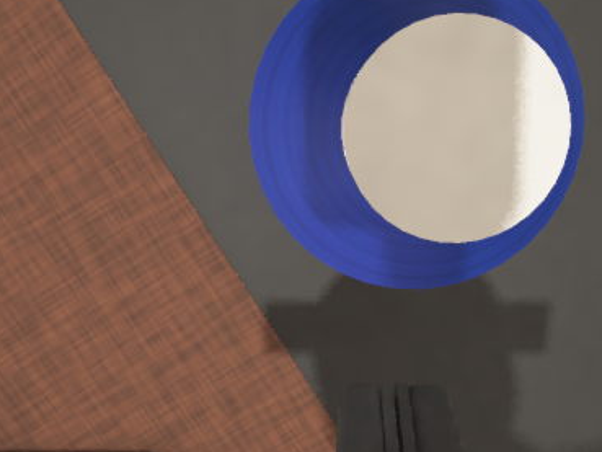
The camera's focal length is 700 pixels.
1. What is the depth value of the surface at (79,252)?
23.5 cm
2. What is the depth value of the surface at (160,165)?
23.0 cm
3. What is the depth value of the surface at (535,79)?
9.0 cm
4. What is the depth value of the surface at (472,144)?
9.2 cm
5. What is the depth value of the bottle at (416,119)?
9.1 cm
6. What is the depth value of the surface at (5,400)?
24.5 cm
